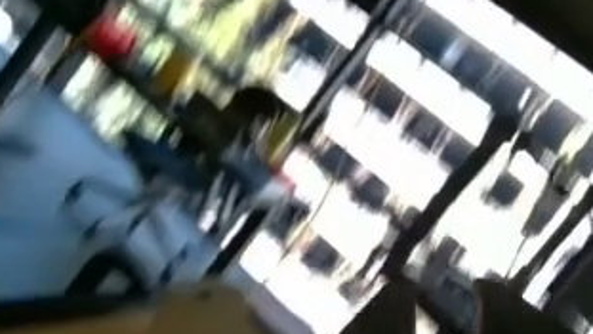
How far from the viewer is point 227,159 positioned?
2276 mm

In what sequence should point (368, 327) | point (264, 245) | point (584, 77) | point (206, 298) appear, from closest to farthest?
point (368, 327) < point (206, 298) < point (584, 77) < point (264, 245)

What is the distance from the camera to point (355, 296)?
3484mm

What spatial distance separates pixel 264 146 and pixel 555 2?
6.070 ft

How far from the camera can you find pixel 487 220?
3191 millimetres

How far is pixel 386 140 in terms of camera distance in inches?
141.65

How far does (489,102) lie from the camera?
344.2 cm

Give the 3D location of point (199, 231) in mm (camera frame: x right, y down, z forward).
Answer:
(-555, 384, 3695)

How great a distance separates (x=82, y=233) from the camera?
307.5 centimetres

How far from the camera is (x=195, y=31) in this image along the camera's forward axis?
4.023 meters

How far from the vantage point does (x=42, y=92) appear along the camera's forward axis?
427.8 centimetres

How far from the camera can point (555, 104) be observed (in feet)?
10.844

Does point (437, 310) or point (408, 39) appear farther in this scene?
point (408, 39)

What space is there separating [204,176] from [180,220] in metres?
0.634

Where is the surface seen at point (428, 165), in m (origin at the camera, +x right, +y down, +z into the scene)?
(0.765, -0.010, 3.507)

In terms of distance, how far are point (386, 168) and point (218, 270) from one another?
1.296 metres

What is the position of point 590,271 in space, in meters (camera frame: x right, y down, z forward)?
(0.550, 0.196, 1.086)

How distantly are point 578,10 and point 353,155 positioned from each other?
1.465 m

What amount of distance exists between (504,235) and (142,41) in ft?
6.574

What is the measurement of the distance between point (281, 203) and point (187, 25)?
199.2cm

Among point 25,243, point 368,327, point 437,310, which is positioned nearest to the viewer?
point 368,327

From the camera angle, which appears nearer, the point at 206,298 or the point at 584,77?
the point at 206,298
